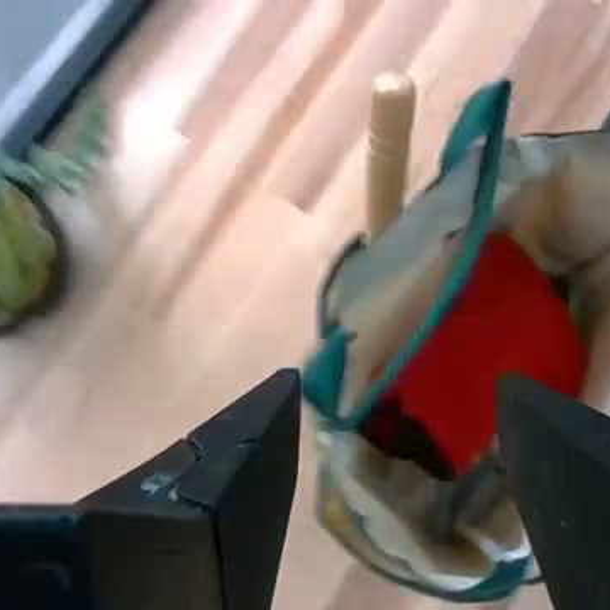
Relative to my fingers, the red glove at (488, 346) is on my right.
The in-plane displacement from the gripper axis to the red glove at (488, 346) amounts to 2.3 inches right and 2.1 inches down.
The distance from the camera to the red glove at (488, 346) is 10.5 inches.
